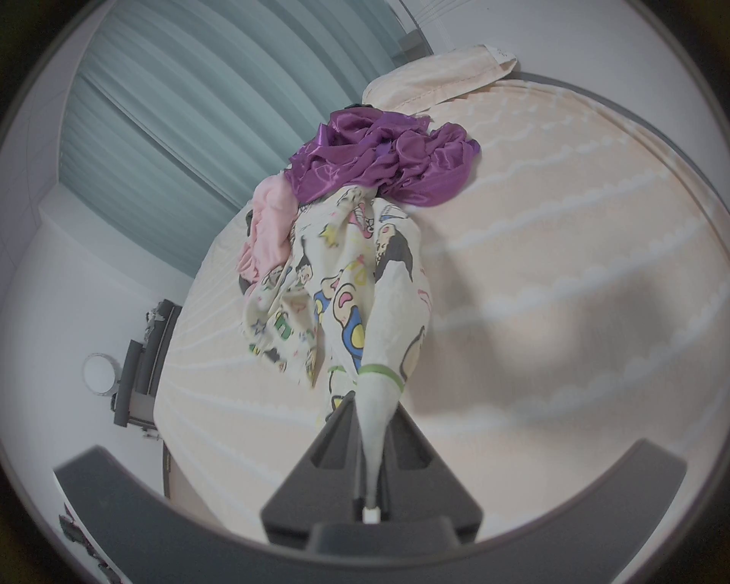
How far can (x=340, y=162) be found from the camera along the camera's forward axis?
0.22 metres

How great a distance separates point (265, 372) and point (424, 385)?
0.22 m

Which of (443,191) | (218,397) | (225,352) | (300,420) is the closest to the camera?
(300,420)

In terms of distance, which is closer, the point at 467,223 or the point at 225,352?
the point at 467,223

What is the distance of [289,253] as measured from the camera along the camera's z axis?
269 mm

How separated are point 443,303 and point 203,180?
6.452 feet

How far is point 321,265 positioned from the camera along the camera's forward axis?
0.427 feet

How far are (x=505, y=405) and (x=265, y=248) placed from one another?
0.33 metres

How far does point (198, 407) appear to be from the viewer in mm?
329

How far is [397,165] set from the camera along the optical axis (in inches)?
8.34

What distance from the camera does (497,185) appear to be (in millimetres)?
180

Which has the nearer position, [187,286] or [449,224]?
[449,224]

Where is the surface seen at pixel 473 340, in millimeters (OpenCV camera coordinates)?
(81, 35, 132)

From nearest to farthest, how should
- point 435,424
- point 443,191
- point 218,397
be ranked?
1. point 435,424
2. point 443,191
3. point 218,397

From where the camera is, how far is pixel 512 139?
0.19 meters

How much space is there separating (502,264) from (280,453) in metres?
0.29

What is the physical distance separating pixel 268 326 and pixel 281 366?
0.07 metres

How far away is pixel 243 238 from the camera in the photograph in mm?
684

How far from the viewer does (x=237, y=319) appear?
0.37 m

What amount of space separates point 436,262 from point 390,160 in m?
0.14

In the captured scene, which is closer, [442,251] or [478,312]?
[478,312]

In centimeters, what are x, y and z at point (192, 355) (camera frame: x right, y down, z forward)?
(-54.9, 20.2, 48.6)

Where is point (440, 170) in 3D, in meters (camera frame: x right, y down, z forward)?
(0.091, -0.146, 0.203)
